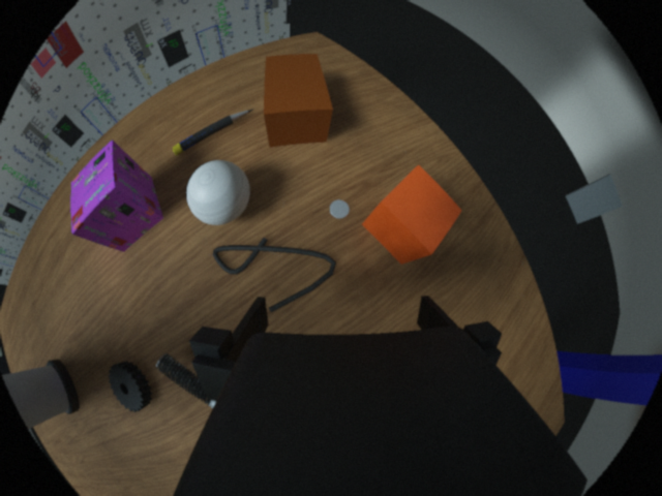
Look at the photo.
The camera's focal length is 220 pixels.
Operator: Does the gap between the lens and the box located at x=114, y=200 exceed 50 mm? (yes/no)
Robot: Yes
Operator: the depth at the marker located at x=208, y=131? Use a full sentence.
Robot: The marker located at x=208, y=131 sits 7.9 in from the camera.
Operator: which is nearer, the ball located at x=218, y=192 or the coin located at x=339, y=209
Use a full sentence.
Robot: The ball located at x=218, y=192 and the coin located at x=339, y=209 differ in depth, and the closer of them is the ball.
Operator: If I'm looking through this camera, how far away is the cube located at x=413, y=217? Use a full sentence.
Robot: The z-distance from the camera to the cube located at x=413, y=217 is 6.2 in.
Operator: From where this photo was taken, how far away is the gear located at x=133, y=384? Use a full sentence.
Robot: The depth of the gear located at x=133, y=384 is 4.9 in.
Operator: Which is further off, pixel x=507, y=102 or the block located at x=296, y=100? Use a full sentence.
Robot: Of pixel x=507, y=102 and the block located at x=296, y=100, the camera is farther from pixel x=507, y=102.
